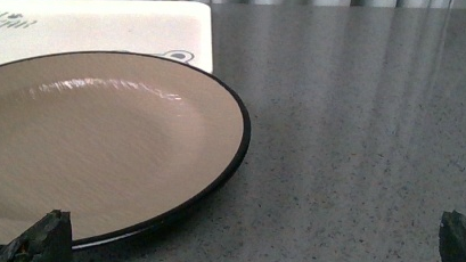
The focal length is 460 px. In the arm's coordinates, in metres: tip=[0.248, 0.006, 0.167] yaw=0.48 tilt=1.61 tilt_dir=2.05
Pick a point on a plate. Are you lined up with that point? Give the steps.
Plate: at (60, 141)
Where the gripper would land if lowered vertically: below the picture
Error right in the picture ≈ -0.113 m
Error up in the picture ≈ 0.200 m
Picture right, in the arm's axes = (cos(yaw), sin(yaw)) = (cos(0.48), sin(0.48)) = (0.887, 0.462)
Picture up, in the arm's axes = (-sin(yaw), cos(yaw)) = (-0.462, 0.887)
Move = error right × picture right + error up × picture up = -0.113 × (0.887, 0.462) + 0.200 × (-0.462, 0.887) = (-0.193, 0.125) m
Target = tip + move = (0.248, 0.006) + (-0.193, 0.125) = (0.055, 0.131) m
Length of the move = √((-0.193)² + 0.125²) = 0.230 m
Lined up (within 0.02 m)? 0.230 ≥ 0.02, so no
